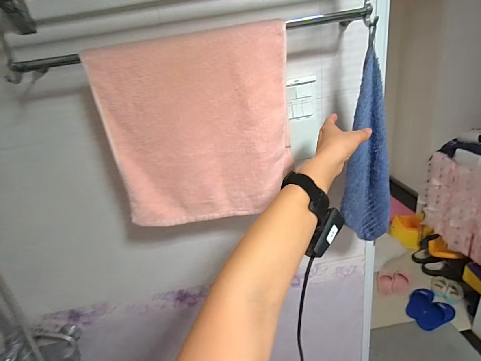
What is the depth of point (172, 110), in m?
0.477
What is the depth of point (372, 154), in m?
0.506
